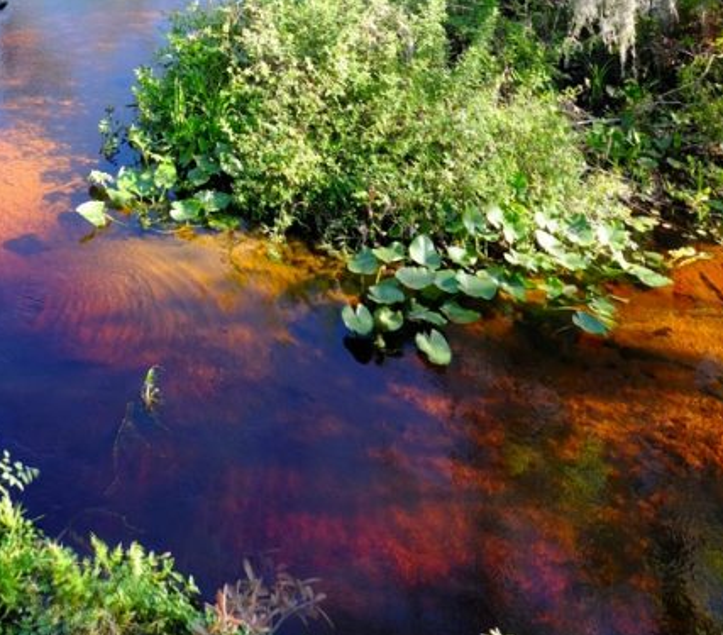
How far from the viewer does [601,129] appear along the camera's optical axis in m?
10.5

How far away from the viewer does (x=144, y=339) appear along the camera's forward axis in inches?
303

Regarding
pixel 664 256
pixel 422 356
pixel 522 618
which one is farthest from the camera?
pixel 664 256

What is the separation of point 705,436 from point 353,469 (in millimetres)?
2368

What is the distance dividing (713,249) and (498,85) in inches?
94.6

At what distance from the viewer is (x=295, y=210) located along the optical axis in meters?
9.29

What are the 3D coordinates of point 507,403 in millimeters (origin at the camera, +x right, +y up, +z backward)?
(995, -617, -7506)

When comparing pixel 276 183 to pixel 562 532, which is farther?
pixel 276 183

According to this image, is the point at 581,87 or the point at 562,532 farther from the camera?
the point at 581,87

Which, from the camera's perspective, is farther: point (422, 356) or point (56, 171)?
point (56, 171)

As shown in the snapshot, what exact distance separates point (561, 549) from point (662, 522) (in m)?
0.68

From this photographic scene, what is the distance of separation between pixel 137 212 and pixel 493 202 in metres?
3.24

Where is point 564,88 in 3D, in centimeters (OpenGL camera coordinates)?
(203, 237, -1106)

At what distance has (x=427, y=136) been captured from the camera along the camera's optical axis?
9.29 metres

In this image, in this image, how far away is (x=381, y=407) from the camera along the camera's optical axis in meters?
7.36

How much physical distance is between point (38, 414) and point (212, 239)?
9.54 feet

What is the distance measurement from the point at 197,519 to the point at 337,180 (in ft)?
13.4

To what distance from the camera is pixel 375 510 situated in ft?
20.9

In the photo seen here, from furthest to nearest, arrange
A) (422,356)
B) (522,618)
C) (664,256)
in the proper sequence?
1. (664,256)
2. (422,356)
3. (522,618)

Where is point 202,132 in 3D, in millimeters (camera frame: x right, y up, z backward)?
(-1633, 1880, -10190)

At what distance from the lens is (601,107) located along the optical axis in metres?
11.1

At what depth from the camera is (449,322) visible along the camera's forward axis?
834cm

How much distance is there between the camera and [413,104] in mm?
9498
